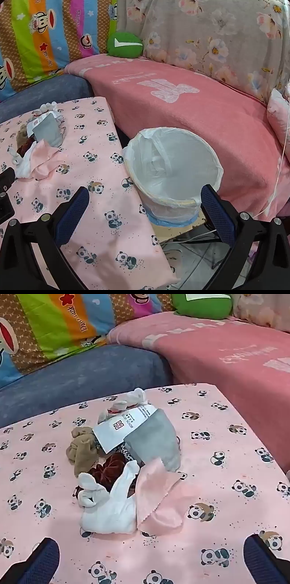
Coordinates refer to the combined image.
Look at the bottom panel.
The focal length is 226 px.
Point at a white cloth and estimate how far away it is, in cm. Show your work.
Location: (109, 508)
Opposite edges: (77, 497), (134, 497)
Size in pixels = 134 - 77 = 57 px
Actual size ~ 7.5 cm
Distance = focal length * actual size / size in pixels = 226 * 7.5 / 57 = 29.7 cm
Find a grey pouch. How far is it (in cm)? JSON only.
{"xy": [157, 442], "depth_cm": 31.5}
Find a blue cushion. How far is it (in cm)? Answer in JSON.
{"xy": [73, 380], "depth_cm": 69.5}
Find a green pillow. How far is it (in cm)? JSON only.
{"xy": [202, 297], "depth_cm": 93.4}
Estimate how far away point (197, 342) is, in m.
0.671
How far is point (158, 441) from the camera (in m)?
0.316
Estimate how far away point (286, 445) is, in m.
0.480
